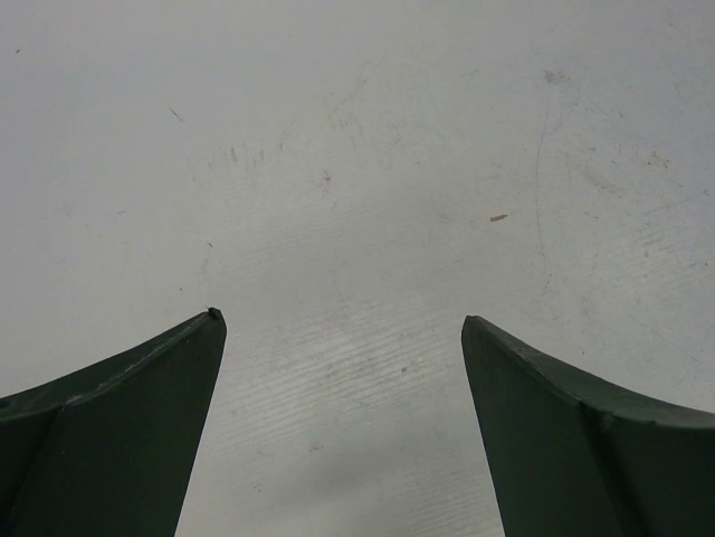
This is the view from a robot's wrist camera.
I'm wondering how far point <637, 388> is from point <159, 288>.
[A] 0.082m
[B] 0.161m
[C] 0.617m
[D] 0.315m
[D]
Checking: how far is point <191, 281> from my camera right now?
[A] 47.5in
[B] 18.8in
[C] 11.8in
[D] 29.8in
[C]
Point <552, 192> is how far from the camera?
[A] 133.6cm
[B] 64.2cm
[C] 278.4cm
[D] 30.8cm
[D]
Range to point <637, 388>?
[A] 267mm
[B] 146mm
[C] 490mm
[A]
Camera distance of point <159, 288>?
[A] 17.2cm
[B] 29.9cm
[B]
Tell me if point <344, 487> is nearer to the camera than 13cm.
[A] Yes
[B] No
[B]
